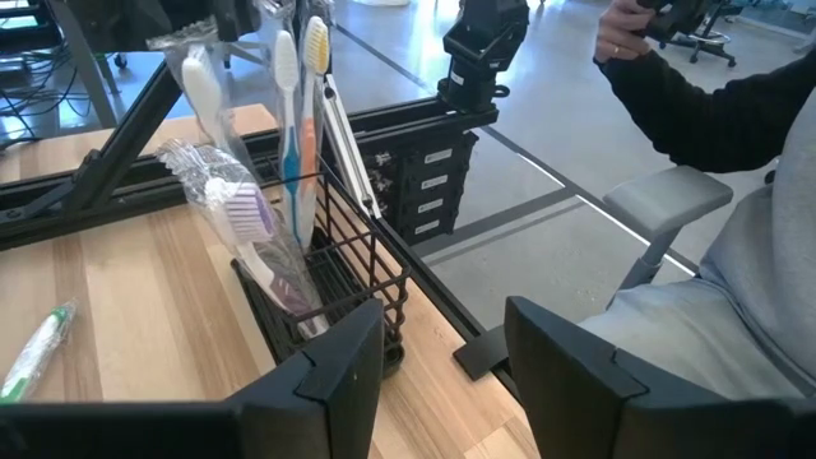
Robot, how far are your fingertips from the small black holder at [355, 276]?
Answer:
24.6cm.
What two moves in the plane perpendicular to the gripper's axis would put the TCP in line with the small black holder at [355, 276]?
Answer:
The gripper should go 5.8cm to the left and 9.7cm down.
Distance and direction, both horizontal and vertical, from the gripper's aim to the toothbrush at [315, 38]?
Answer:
Roughly 6.4cm to the left and 7.9cm up.
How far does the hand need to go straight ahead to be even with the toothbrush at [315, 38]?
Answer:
15.8cm more.
